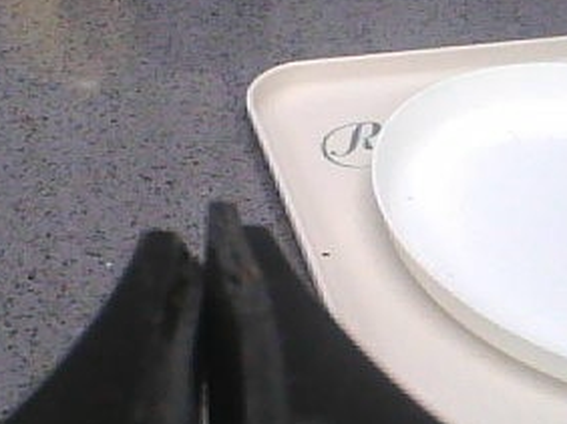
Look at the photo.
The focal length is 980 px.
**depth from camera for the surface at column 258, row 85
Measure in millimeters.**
approx. 447 millimeters

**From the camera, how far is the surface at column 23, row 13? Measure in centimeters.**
approx. 51.4 centimeters

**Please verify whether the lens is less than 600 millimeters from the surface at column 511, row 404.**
yep

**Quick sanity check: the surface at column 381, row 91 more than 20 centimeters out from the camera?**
yep

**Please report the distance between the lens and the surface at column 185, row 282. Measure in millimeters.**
approx. 108 millimeters

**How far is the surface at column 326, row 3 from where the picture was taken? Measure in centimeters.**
approx. 53.8 centimeters

